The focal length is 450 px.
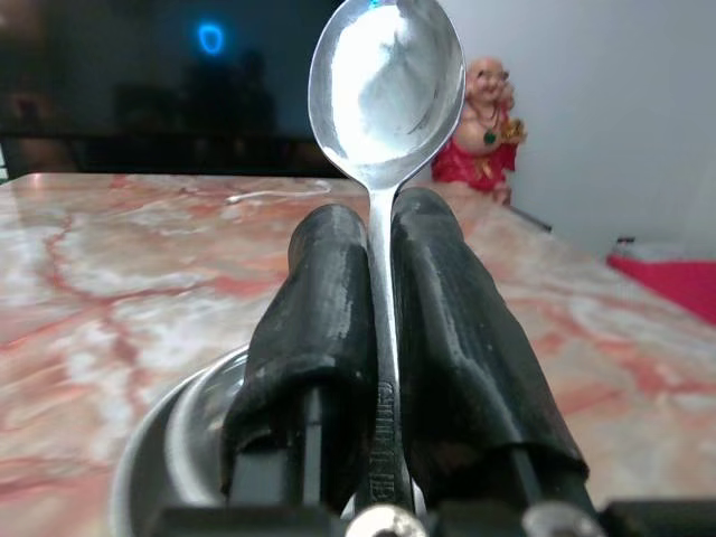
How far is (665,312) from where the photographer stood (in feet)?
1.587

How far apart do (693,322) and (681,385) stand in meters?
0.145

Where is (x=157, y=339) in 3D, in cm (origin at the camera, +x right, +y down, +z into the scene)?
(-16.0, 5.9, 36.3)

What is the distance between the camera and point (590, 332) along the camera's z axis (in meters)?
0.429

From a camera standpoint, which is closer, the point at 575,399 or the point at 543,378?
the point at 543,378

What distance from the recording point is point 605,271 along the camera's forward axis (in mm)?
587

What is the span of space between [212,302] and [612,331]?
38.8 cm

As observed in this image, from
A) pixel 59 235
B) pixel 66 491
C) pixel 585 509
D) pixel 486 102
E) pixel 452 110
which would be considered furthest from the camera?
pixel 486 102

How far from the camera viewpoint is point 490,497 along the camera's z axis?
6.7 centimetres

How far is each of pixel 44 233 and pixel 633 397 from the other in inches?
26.12

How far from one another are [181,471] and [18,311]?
295 mm

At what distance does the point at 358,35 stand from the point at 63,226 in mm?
612

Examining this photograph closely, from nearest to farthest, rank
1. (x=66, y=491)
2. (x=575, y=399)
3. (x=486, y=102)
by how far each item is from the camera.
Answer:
1. (x=66, y=491)
2. (x=575, y=399)
3. (x=486, y=102)

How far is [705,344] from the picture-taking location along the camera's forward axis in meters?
0.426

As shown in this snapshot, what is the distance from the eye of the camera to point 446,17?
11.5 cm

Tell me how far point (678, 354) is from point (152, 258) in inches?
21.41

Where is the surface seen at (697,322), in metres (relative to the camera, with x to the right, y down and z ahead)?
(0.361, 0.059, 0.467)

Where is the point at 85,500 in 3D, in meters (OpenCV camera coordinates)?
(-0.135, 0.118, 0.226)

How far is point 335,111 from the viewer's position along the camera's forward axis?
4.81 inches

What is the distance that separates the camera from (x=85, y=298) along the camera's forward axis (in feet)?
1.372

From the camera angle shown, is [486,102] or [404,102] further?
[486,102]

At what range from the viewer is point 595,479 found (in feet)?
0.864

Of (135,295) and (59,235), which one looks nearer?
(135,295)
